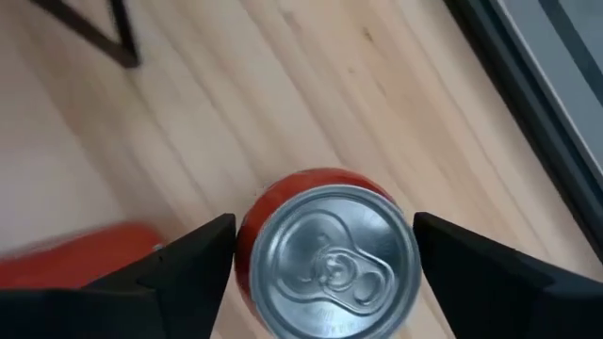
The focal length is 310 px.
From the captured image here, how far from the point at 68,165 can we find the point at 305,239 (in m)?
0.194

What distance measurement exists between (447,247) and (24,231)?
252 millimetres

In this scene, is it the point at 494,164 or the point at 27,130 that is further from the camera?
the point at 494,164

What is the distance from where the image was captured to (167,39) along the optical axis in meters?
0.210

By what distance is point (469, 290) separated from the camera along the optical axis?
0.077 metres

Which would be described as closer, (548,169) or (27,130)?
(27,130)

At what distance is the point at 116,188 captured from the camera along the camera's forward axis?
20.5cm

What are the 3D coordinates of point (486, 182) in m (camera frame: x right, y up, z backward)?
(0.143, -0.009, -0.231)

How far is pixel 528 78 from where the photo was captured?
0.218 meters

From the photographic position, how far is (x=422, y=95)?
8.91 inches

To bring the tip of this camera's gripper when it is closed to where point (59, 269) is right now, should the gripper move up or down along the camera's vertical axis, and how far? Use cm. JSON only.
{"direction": "down", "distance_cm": 2.1}

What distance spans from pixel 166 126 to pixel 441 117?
199 mm

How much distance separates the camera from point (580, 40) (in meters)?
0.227

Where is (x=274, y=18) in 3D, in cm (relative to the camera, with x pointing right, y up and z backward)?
(-1.8, 10.8, -21.7)

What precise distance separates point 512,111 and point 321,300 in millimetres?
228

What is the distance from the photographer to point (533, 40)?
0.720ft

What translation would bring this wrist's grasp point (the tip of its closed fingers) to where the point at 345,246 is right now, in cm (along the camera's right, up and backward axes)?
(0.3, -0.5, 1.7)

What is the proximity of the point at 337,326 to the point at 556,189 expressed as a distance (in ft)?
0.795

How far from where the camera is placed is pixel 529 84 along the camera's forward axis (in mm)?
218

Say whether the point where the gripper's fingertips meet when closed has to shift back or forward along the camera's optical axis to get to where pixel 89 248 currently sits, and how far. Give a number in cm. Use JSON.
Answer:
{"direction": "forward", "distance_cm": 3.8}

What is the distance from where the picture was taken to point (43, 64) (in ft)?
0.666

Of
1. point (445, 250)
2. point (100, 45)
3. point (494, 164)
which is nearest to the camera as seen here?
point (445, 250)

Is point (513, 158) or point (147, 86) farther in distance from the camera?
point (513, 158)

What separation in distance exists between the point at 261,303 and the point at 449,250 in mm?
55

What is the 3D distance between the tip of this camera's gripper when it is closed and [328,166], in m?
0.111

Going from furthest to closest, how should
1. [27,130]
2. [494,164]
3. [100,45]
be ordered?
[494,164] → [27,130] → [100,45]

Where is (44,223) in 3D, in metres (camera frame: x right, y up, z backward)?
(-0.170, -0.036, -0.201)
